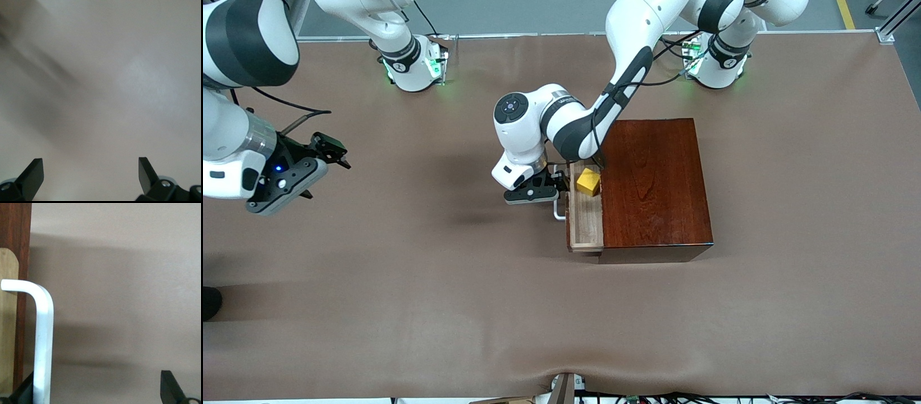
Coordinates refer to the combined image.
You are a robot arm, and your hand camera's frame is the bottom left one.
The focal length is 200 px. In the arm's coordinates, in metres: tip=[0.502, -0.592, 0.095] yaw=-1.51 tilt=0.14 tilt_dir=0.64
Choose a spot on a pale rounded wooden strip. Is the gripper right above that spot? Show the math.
Pale rounded wooden strip: at (0, 330)
Going straight down, the gripper lands at: (113, 355)
Gap right in the image ≈ -0.066 m
Gap up in the image ≈ 0.046 m
Image right, in the arm's axes = (cos(yaw), sin(yaw)) = (cos(-1.51), sin(-1.51)) = (0.061, -0.998)
Image up, in the arm's axes = (-sin(yaw), cos(yaw)) = (0.998, 0.061)
Move = gap right × image right + gap up × image up = -0.066 × (0.061, -0.998) + 0.046 × (0.998, 0.061) = (0.042, 0.069) m
New position = tip + move = (0.502, -0.592) + (0.042, 0.069) = (0.544, -0.523) m
Distance to move = √(0.042² + 0.069²) = 0.081 m
Lined up (within 0.02 m)? 0.081 ≥ 0.02, so no
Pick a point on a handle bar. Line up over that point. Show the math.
Handle bar: at (42, 350)
Going straight down, the gripper lands at: (113, 355)
Gap right in the image ≈ -0.034 m
Gap up in the image ≈ 0.033 m
Image right, in the arm's axes = (cos(yaw), sin(yaw)) = (cos(-1.51), sin(-1.51)) = (0.061, -0.998)
Image up, in the arm's axes = (-sin(yaw), cos(yaw)) = (0.998, 0.061)
Move = gap right × image right + gap up × image up = -0.034 × (0.061, -0.998) + 0.033 × (0.998, 0.061) = (0.031, 0.036) m
New position = tip + move = (0.502, -0.592) + (0.031, 0.036) = (0.533, -0.556) m
Distance to move = √(0.031² + 0.036²) = 0.048 m
Lined up already (within 0.02 m)? 0.048 ≥ 0.02, so no
